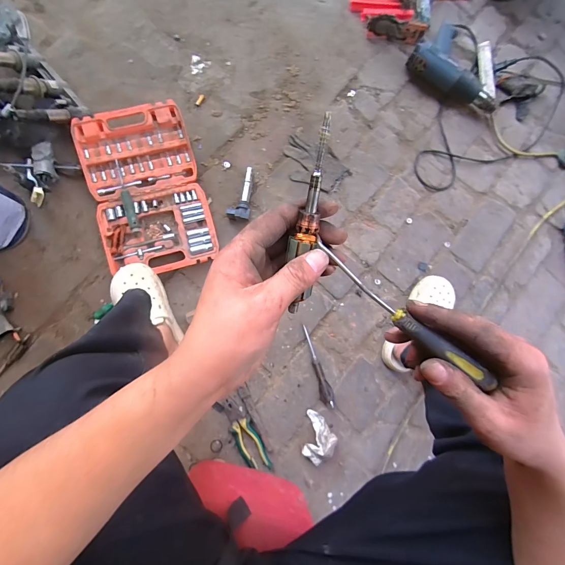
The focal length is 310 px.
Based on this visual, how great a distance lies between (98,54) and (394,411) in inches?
45.82

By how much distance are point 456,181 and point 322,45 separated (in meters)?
0.53

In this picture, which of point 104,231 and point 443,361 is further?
point 104,231

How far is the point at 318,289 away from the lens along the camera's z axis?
0.79 m

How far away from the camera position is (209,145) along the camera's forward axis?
0.81 metres

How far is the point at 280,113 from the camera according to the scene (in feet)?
2.74

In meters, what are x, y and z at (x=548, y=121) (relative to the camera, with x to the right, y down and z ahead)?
(0.797, -0.482, 0.937)

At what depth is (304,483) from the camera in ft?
2.42

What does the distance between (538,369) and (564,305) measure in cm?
90.5

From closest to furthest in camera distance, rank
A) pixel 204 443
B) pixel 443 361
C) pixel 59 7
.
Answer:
pixel 443 361
pixel 204 443
pixel 59 7

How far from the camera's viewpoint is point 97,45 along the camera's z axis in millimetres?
795

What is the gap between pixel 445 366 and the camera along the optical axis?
21.3 centimetres

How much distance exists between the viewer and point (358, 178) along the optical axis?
840 millimetres

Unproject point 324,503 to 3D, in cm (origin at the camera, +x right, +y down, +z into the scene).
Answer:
(9.9, 52.1, 73.8)

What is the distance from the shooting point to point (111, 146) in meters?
0.72

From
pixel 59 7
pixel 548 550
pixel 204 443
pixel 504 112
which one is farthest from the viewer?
pixel 504 112

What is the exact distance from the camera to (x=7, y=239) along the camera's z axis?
69.4cm

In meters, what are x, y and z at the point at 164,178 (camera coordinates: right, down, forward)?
(-0.280, -0.248, 0.744)

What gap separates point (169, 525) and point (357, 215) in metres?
0.73

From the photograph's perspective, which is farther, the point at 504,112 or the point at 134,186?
the point at 504,112

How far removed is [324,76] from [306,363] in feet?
2.53

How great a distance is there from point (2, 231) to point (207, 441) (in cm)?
64.3

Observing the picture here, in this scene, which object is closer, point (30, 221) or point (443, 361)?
point (443, 361)
